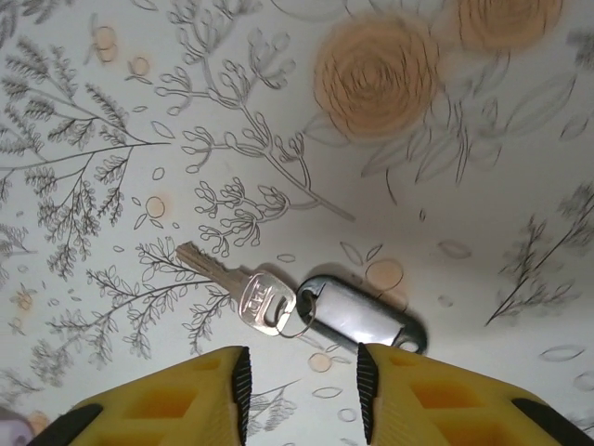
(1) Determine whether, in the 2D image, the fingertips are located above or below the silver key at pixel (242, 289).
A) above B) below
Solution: B
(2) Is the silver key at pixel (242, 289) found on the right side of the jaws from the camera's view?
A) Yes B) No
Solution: B
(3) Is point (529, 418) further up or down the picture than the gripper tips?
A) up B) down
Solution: B
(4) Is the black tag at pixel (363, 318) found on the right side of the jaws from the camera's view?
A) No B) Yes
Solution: B
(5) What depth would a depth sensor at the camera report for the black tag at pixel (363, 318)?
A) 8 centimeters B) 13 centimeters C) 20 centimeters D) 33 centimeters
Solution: B
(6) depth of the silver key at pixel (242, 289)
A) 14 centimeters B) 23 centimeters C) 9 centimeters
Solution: A
